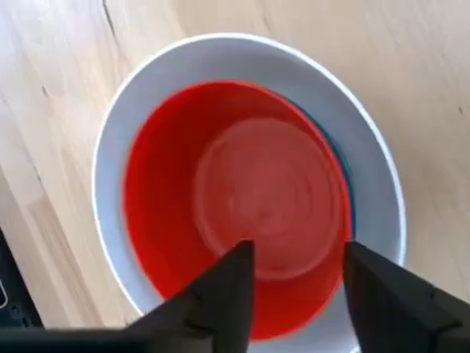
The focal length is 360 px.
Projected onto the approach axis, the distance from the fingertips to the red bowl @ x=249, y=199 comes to 8.4 cm.
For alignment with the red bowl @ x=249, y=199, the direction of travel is left.
